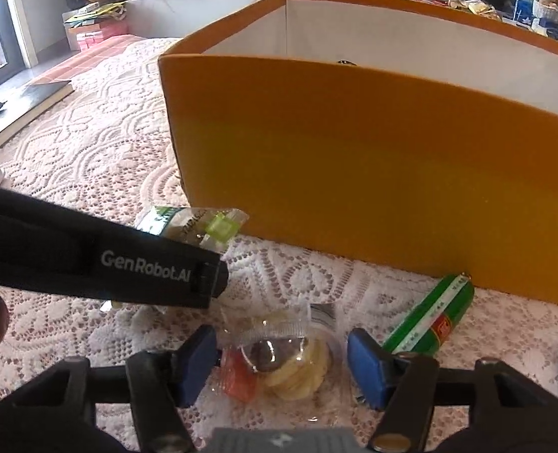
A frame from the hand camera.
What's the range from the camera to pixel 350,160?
0.169 m
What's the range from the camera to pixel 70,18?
1.725 m
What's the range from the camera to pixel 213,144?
0.189 m
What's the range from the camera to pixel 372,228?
0.193 m
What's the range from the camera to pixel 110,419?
0.150 m
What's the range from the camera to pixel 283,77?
0.151 m
